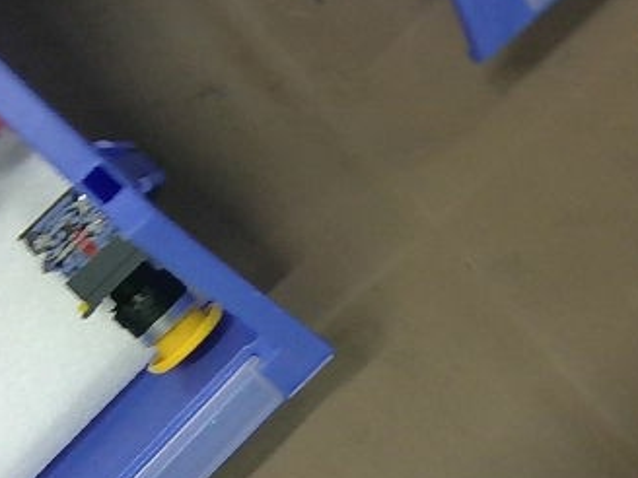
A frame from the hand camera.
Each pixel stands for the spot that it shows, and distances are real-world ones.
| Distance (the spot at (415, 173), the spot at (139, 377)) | 15 cm |
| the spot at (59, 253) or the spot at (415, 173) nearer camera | The spot at (59, 253) |
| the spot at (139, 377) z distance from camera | 39 cm |
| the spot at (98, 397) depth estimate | 39 cm |
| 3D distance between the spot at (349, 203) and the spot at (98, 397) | 14 cm |
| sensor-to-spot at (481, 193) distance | 40 cm |
